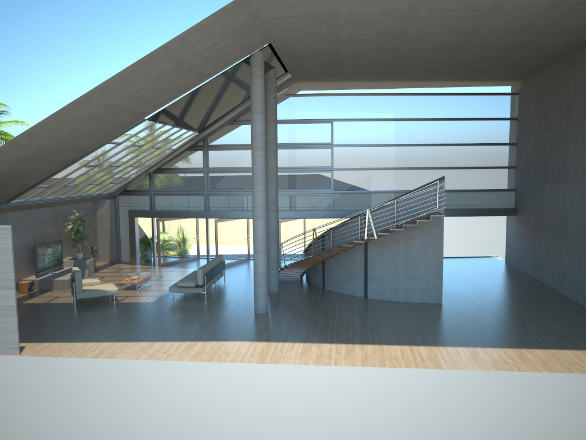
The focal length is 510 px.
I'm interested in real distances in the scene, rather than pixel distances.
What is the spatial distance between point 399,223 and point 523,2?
6.39 m

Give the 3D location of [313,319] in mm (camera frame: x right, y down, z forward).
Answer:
(538, 2574, 13082)

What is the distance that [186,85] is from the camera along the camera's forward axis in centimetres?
1278

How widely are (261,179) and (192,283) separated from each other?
402cm

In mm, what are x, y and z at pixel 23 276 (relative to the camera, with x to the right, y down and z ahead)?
(-8928, 1869, 16828)

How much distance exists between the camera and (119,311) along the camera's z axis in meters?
14.1

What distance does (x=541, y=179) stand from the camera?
17.2 metres

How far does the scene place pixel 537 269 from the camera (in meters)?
17.6

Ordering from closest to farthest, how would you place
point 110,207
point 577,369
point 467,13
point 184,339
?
point 577,369 < point 467,13 < point 184,339 < point 110,207

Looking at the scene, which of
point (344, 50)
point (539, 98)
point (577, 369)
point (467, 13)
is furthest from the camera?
point (539, 98)

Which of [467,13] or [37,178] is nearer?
[467,13]

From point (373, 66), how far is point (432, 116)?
14.5 feet

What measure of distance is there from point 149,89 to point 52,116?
2.30 metres

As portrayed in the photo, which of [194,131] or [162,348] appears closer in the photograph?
[162,348]

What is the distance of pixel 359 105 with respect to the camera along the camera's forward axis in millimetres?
19334

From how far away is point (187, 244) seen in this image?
2170 centimetres

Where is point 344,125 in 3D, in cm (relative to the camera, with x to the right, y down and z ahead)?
(198, -362, 1938)

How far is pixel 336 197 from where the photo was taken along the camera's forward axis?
1964 cm

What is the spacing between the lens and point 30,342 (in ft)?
37.9

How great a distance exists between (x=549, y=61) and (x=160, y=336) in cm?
1397

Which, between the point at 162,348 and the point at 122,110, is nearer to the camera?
the point at 162,348

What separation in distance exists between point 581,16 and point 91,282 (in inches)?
573

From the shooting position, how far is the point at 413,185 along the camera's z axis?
19719 millimetres
